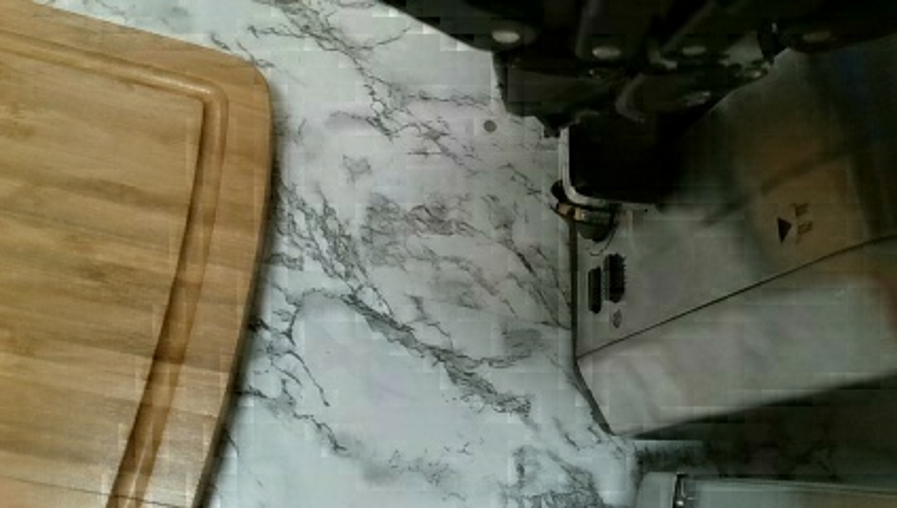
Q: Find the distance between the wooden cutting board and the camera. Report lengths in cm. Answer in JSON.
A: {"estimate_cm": 24.3}
